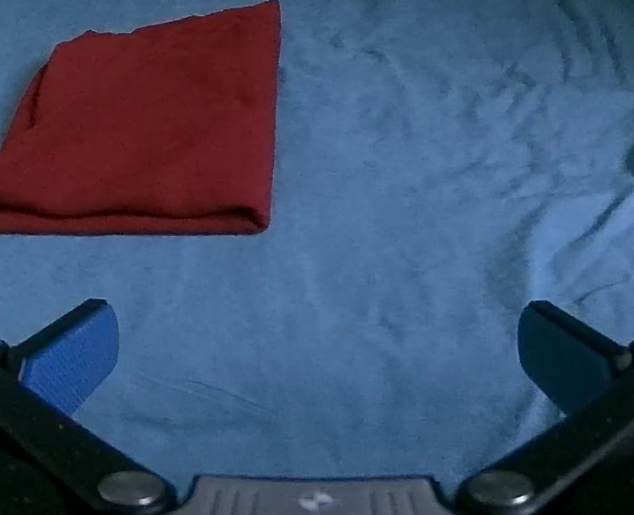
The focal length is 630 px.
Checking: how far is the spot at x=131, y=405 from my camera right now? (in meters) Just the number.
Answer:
0.339
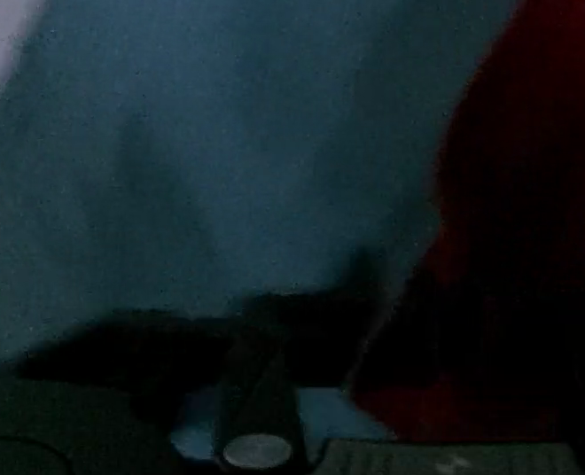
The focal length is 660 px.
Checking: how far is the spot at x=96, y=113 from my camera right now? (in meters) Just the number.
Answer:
0.352
